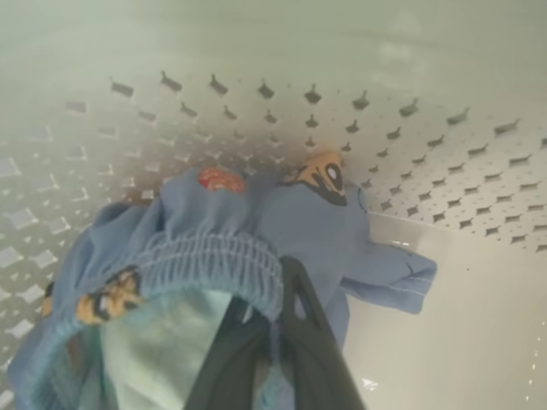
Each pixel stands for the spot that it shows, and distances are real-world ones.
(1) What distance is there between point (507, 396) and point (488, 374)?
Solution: 1.4 cm
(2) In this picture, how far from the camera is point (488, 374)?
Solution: 19.6 cm
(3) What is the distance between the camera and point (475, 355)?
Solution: 19.7 cm
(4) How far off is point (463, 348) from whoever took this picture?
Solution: 19.7 cm
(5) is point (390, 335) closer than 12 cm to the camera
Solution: No
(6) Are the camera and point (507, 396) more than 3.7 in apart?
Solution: Yes
